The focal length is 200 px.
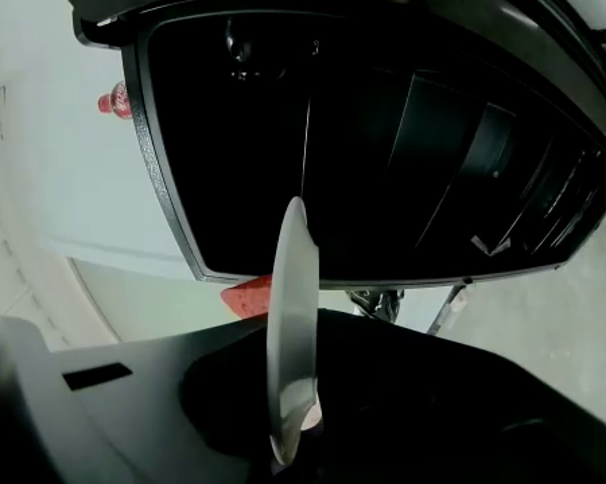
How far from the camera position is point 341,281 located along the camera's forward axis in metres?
0.332

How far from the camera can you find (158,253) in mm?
772

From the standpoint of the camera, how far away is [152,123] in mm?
148

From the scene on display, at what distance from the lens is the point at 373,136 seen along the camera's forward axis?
42.6 cm

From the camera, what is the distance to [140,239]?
0.733 m

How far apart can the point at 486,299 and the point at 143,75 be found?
1.284 m

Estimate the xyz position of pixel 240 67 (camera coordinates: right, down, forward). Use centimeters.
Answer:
(-6.7, -17.4, 15.8)

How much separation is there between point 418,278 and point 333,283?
0.512 ft

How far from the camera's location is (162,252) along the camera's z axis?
2.511ft

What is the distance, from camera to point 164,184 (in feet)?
0.655

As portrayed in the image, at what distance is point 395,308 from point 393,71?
950mm

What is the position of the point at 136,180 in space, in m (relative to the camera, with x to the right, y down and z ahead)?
(-0.578, -0.190, 0.577)

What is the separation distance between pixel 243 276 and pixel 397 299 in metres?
0.824

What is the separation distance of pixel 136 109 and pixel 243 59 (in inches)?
4.45

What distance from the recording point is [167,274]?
2.737ft

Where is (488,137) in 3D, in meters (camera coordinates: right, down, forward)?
(0.519, -0.274, 0.393)

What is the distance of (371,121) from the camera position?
0.403 meters
